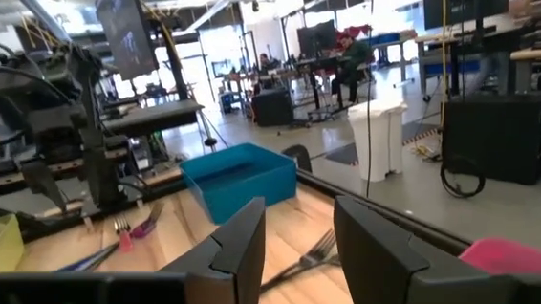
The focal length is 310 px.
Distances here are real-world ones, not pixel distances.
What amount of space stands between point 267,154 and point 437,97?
4.69 metres

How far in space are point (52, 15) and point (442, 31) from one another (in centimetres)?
480.1

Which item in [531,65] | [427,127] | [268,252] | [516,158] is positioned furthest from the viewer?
[427,127]

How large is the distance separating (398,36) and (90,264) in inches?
199.46

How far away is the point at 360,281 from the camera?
8.3cm

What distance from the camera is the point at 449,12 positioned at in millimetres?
2395

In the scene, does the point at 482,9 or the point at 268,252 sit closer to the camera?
the point at 268,252

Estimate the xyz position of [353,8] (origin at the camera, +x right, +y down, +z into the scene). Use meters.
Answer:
(1.374, -2.383, 5.115)

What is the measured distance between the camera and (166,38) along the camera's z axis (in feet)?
4.63

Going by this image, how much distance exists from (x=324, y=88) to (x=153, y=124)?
4.63m

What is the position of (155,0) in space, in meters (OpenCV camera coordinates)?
(-1.772, -2.335, 4.790)

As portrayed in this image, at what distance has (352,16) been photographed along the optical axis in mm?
5136

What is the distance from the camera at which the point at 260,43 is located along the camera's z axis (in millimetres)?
5367

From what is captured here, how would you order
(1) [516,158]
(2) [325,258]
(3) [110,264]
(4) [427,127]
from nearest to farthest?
(2) [325,258] < (3) [110,264] < (1) [516,158] < (4) [427,127]

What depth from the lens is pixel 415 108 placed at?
4.39 meters

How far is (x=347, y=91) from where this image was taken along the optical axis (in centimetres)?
531.0

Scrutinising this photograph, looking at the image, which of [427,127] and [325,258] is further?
[427,127]

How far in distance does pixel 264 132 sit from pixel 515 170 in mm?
3326

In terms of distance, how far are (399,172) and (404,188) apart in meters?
0.33

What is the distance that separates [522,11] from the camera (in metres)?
2.33

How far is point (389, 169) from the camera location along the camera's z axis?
2.59m

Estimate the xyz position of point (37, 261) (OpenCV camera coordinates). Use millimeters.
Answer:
(-406, 191, 538)

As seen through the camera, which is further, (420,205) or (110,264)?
(420,205)
